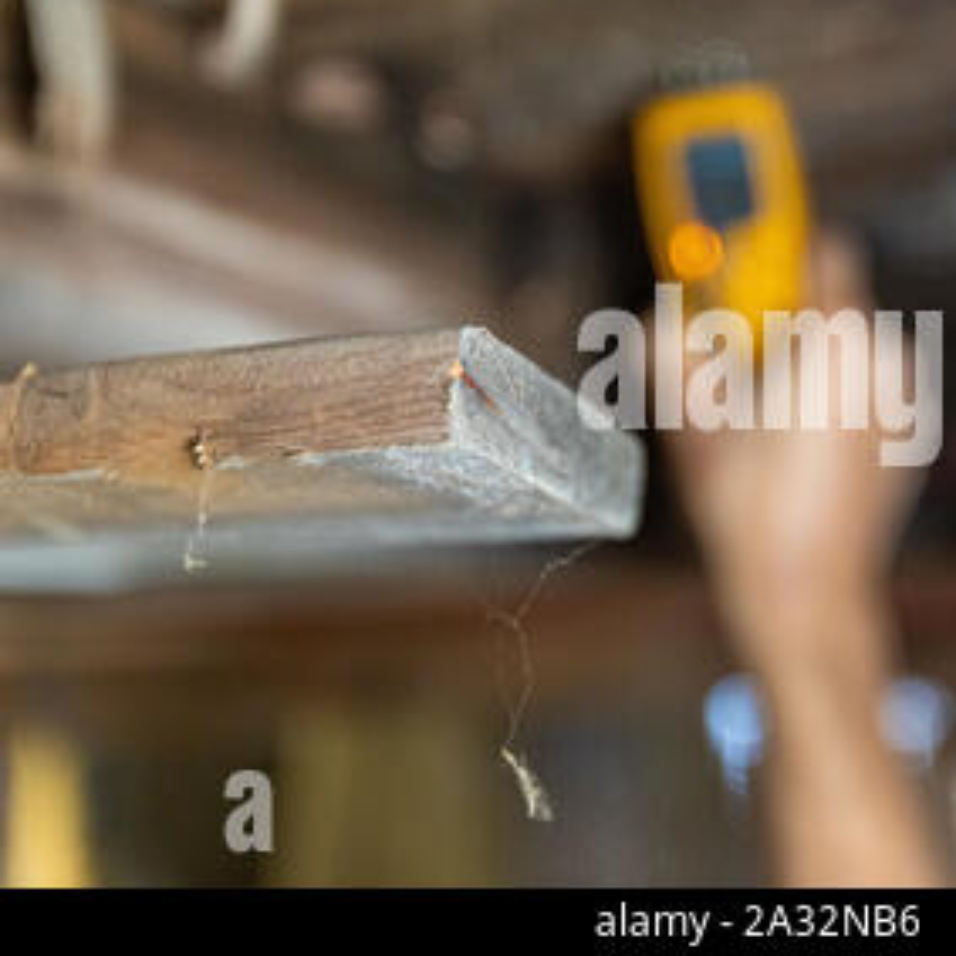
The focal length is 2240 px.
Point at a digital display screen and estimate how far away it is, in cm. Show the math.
Position in the image: (721, 180)
Endpoints: (711, 140), (727, 224)
Span in pixels = sqrt((727 - 711)^2 + (224 - 140)^2) = 86 px
Physical span ≈ 3.3 cm
Depth = focal length * physical span / span in pixels = 2240 * 3.3 / 86 = 86.0 cm
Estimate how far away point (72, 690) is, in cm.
117.0
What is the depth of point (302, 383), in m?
0.49
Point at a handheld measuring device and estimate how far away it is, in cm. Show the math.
Position in the image: (724, 197)
Endpoints: (694, 86), (758, 339)
Span in pixels = sqrt((758 - 694)^2 + (339 - 86)^2) = 261 px
Physical span ≈ 10.1 cm
Depth = focal length * physical span / span in pixels = 2240 * 10.1 / 261 = 86.7 cm
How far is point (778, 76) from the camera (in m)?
0.86
